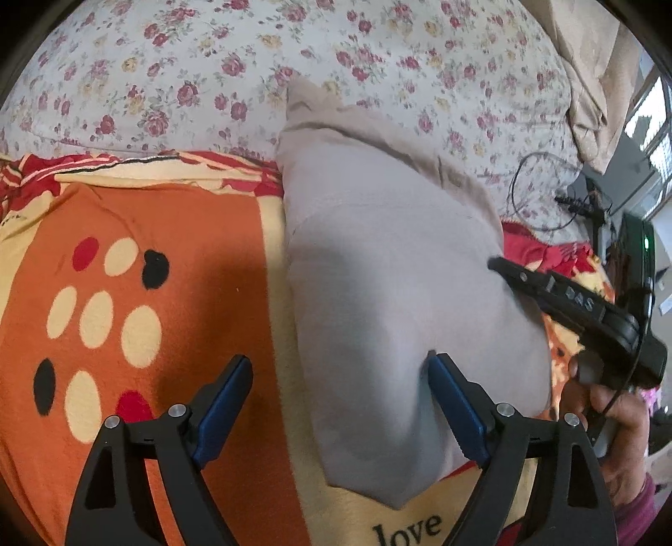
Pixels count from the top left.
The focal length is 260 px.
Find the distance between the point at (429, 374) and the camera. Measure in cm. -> Approximately 11.1 cm
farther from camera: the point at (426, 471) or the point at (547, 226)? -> The point at (547, 226)
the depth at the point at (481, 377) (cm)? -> Approximately 13.3 cm
